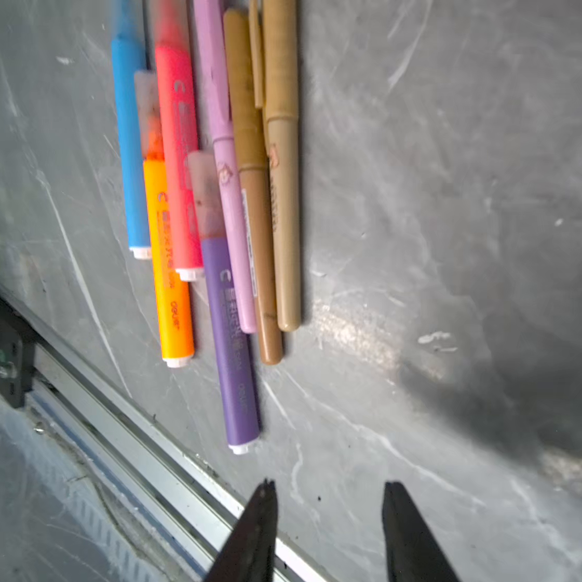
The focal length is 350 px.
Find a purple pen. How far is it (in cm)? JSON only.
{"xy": [229, 338], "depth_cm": 16.3}
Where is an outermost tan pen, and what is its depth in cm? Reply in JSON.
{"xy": [281, 105], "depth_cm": 13.3}
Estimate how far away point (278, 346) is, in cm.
15.7
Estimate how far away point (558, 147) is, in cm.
10.4
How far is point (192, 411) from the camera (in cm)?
20.1
